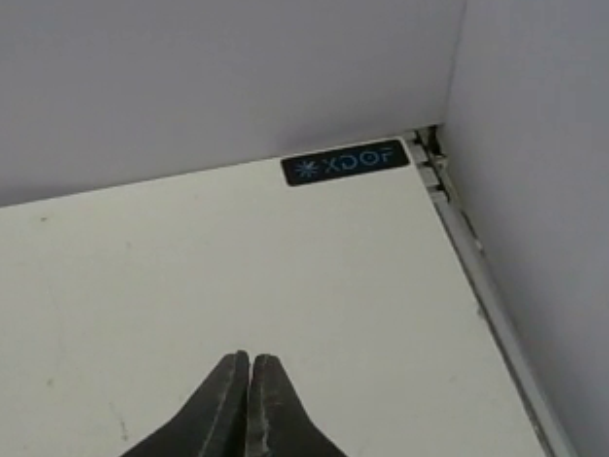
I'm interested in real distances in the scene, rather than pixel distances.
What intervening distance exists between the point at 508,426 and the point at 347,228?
0.207 m

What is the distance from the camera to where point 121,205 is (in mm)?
651

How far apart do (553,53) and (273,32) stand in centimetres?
20.8

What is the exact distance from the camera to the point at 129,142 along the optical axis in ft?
2.097

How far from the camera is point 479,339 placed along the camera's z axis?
56.8 cm

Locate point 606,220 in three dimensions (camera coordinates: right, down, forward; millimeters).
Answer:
(184, -4, 471)

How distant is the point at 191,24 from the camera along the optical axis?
1.869 ft

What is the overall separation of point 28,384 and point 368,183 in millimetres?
323

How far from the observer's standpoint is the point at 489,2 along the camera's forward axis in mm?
575

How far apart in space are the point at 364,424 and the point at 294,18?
1.004 feet

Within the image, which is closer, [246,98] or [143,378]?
[143,378]

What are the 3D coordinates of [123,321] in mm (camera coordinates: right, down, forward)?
(-139, 72, 577)

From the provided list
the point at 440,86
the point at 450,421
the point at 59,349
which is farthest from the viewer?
the point at 440,86

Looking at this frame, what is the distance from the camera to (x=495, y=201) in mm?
626

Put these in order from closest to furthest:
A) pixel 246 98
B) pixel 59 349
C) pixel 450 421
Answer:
pixel 450 421
pixel 59 349
pixel 246 98

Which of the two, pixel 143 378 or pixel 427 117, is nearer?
pixel 143 378

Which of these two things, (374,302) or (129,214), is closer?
(374,302)

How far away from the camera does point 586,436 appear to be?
53.1 cm

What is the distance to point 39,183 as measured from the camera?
0.648m

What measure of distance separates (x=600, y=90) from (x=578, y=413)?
8.99 inches

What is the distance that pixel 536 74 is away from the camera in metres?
0.528

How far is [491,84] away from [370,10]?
108mm

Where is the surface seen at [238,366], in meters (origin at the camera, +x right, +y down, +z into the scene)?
(-0.013, 0.026, 0.144)
